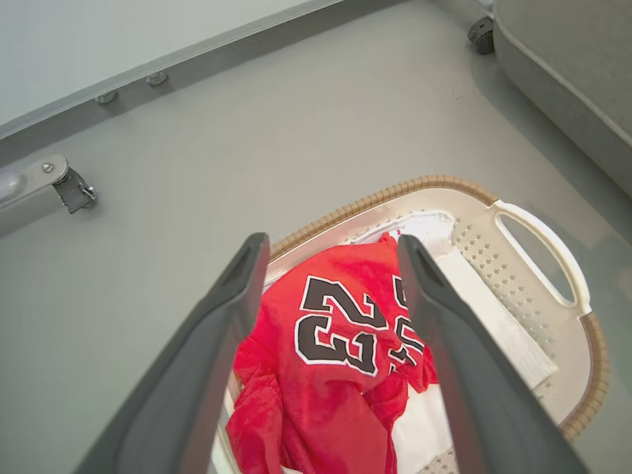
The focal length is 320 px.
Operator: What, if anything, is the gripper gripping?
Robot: Nothing
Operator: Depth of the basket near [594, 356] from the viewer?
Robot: 24.0 cm.
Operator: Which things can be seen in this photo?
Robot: A laundry basket holding a red jersey and white cloth, a grey floor, a white table or panel edge, a metal-ended bar, a grey padded piece of furniture with a caster, and two gripper fingers.
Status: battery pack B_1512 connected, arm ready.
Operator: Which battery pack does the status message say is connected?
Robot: B_1512
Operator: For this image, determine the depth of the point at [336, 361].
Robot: Its depth is about 24.6 cm.
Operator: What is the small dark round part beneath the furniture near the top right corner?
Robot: A caster wheel
